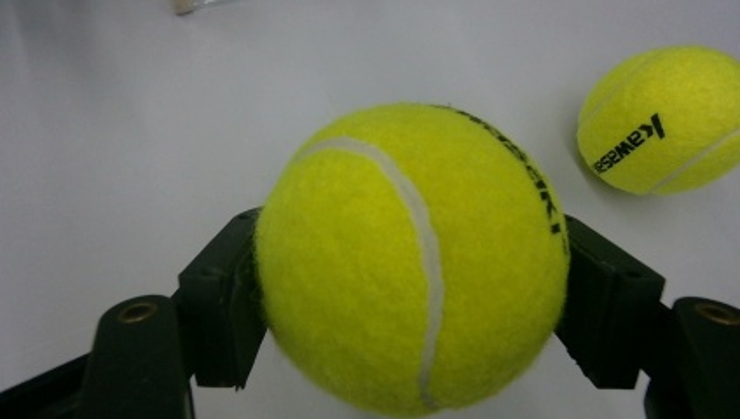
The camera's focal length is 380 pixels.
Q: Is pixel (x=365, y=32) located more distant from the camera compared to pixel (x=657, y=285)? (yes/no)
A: Yes
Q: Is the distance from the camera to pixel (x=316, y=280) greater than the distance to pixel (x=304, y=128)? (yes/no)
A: No
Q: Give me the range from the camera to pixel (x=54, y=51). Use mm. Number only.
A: 202
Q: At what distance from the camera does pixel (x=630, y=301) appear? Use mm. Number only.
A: 68
